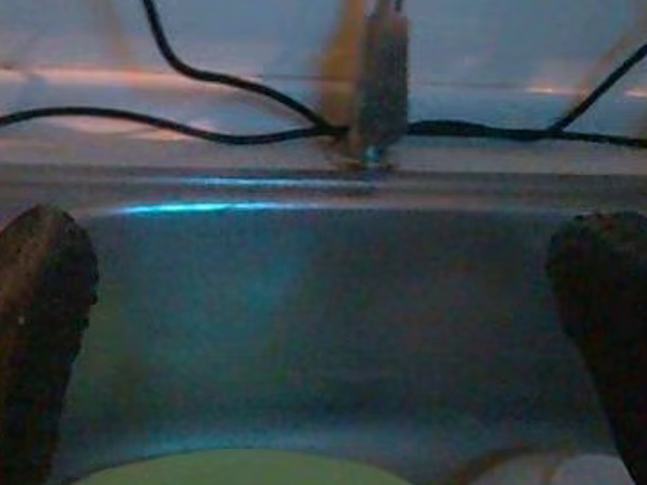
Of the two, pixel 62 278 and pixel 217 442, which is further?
pixel 217 442

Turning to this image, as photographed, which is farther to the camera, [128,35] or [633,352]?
[128,35]

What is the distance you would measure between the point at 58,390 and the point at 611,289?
0.067 m

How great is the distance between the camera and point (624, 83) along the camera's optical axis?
510mm

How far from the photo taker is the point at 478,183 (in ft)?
1.427

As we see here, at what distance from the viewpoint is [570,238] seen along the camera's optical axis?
10.1 cm

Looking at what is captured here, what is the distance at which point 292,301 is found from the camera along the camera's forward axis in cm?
40.9

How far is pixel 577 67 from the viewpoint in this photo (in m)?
0.496

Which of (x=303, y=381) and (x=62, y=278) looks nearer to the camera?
(x=62, y=278)

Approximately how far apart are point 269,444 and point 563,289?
0.353 metres

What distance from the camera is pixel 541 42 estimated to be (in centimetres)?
48.1

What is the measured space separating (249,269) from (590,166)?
23.6 centimetres

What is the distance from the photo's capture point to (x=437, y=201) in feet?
1.355

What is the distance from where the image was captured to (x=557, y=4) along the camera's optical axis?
468 mm

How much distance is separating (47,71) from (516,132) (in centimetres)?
30.3

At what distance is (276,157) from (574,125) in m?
0.215

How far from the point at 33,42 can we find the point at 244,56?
12.4cm

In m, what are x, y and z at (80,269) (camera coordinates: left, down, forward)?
(0.031, 0.003, 0.092)

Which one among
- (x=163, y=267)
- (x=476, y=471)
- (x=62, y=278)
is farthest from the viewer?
(x=476, y=471)

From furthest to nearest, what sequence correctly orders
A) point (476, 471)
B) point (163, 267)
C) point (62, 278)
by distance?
point (476, 471), point (163, 267), point (62, 278)

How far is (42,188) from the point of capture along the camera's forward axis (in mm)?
364

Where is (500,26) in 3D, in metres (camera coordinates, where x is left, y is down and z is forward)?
(-0.113, -0.139, 0.470)

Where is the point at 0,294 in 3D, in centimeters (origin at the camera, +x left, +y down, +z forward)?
(3.3, 0.5, 7.4)
